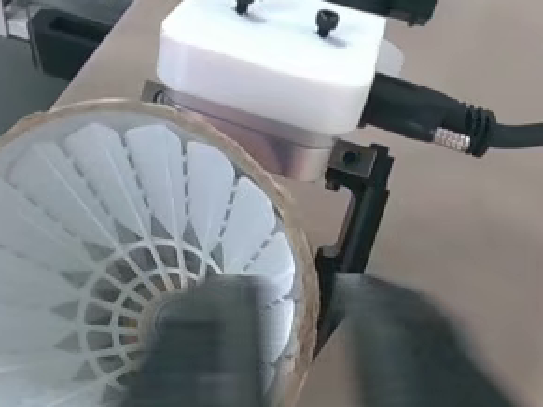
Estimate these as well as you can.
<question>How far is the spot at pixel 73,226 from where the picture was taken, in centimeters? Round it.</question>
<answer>Approx. 15cm</answer>
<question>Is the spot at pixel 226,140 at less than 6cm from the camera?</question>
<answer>No</answer>
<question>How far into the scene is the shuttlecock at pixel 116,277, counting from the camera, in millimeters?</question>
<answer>Approx. 155mm</answer>
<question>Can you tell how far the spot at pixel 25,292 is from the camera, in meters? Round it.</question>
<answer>Approx. 0.15m</answer>
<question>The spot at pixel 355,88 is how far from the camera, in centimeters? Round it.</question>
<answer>Approx. 16cm</answer>
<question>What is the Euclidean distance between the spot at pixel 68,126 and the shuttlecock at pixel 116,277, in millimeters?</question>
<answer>Approx. 37mm</answer>
